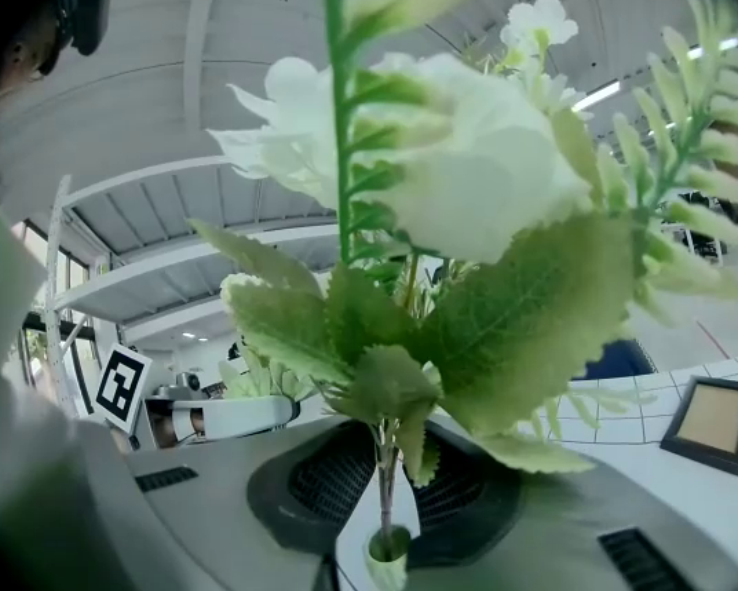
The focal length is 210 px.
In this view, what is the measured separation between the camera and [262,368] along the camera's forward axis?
0.568 feet

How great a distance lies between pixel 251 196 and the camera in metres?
1.044

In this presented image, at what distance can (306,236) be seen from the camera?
0.847m

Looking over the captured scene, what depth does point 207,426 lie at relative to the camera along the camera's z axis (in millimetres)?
125

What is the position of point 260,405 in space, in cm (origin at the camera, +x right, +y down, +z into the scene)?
(-9.1, 8.9, 15.0)

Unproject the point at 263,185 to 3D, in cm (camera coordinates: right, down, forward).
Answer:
(-57.4, -59.6, 100.8)

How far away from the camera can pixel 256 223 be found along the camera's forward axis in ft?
4.230

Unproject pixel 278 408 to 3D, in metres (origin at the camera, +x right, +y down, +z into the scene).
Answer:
(-0.079, 0.095, 0.158)

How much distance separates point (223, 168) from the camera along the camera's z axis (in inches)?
30.64

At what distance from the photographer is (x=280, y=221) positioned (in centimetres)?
137.9

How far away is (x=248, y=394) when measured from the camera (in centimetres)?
17.1

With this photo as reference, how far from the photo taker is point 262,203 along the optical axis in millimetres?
1142
